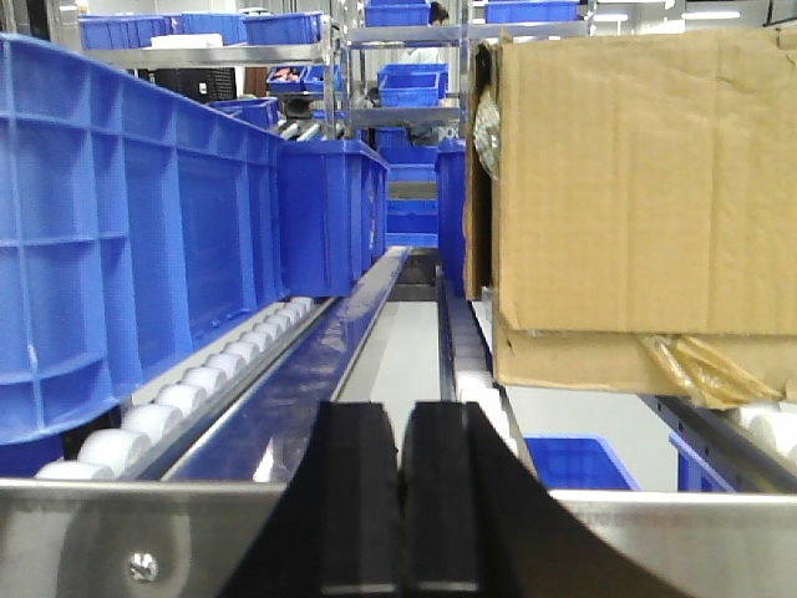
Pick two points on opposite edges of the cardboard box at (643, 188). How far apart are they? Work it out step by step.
Physical size: about 19.1 cm
Edge pixels: (643, 36), (643, 391)
Apparent size = 391 - 36 = 355 px
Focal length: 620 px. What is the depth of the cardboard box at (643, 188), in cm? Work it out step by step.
Depth = focal length * physical size / apparent size = 620 * 19.1 / 355 = 33.4 cm
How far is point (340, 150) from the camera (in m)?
0.65
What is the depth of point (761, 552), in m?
0.21
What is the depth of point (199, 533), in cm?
21.3
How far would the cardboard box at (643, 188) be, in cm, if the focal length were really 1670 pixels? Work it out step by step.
Depth = focal length * physical size / apparent size = 1670 * 19.1 / 355 = 89.9 cm
